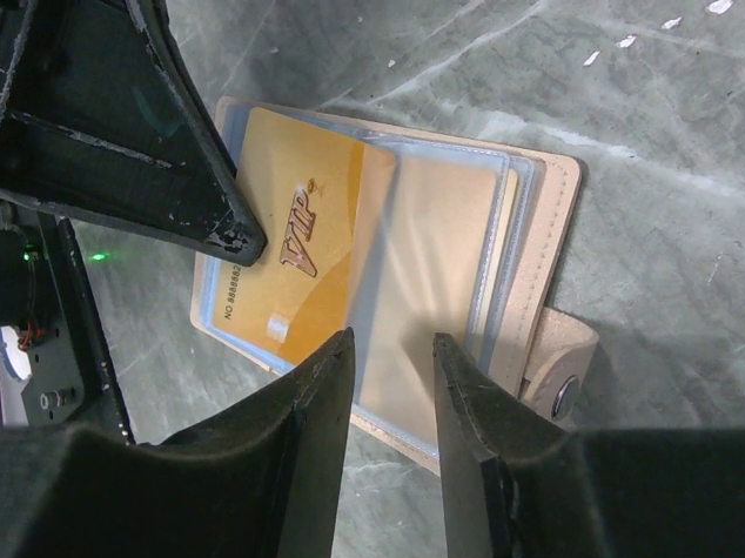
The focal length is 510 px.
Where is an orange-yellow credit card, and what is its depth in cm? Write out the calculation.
Location: (308, 167)
Edge pixels: (255, 345), (326, 130)
Apparent span = √((326 - 255)² + (345 - 130)²) = 226 px
Real span ≈ 8.7 cm
Distance = focal length × real span / apparent span = 510 × 8.7 / 226 = 19.6 cm
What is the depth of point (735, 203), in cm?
11.6
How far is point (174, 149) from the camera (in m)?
0.161
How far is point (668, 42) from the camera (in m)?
0.123
